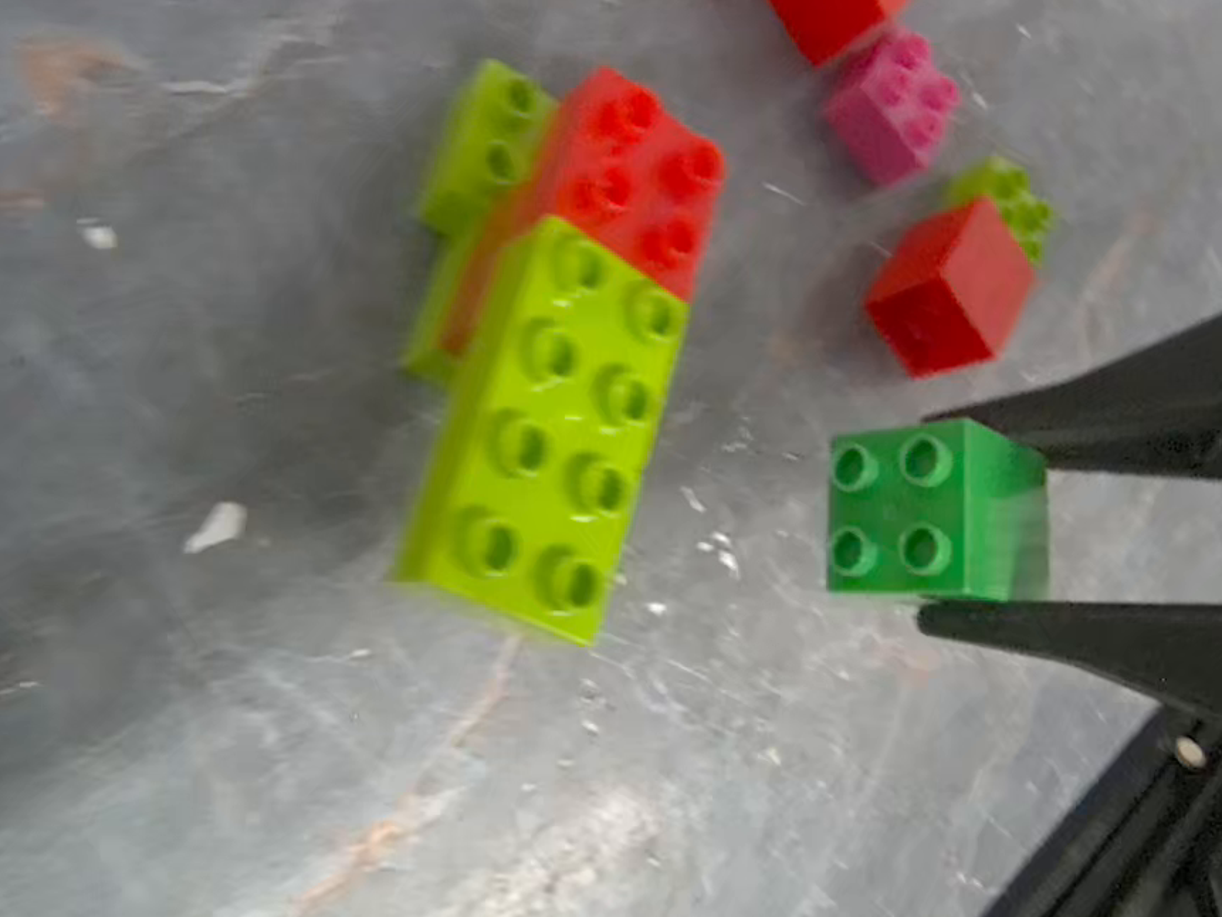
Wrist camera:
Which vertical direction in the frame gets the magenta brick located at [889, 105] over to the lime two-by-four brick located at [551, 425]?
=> Down
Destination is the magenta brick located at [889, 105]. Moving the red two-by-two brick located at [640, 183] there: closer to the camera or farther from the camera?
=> Farther
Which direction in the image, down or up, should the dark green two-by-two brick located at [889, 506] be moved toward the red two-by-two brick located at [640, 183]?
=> Up
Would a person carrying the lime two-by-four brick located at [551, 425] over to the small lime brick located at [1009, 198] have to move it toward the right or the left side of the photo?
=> Right
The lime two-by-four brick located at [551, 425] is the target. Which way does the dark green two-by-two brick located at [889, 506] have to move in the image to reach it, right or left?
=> Left
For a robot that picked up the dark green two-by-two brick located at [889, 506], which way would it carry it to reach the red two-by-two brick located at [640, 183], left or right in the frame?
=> Left
